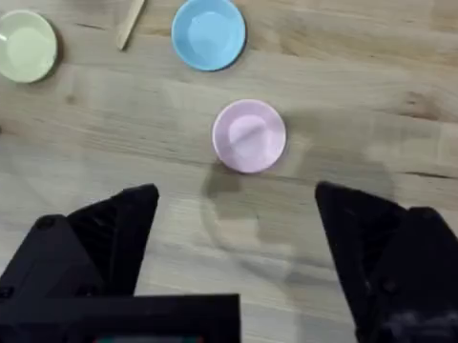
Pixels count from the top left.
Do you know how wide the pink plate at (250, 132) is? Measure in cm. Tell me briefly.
Approximately 7.7 cm.
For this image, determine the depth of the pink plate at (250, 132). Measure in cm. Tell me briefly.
Maybe 37.5 cm.
